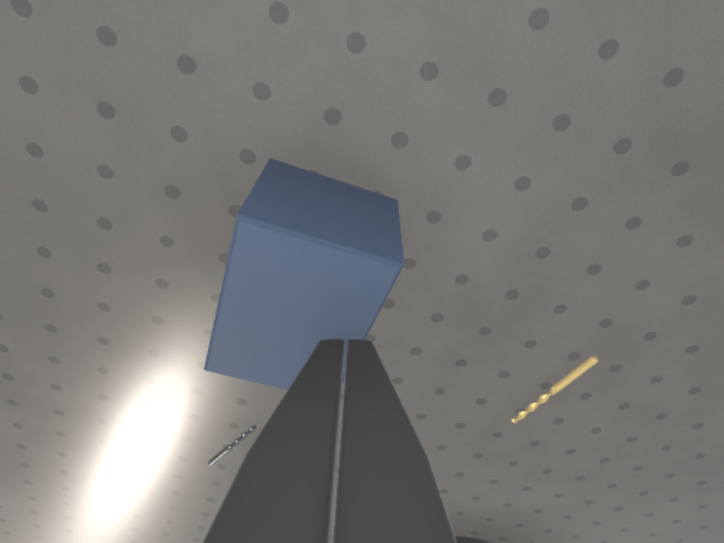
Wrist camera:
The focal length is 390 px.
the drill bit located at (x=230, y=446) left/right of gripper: left
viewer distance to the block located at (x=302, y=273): 11 cm
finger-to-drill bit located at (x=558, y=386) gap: 12 cm
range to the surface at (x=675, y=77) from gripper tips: 13 cm
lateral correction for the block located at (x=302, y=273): 1 cm to the left
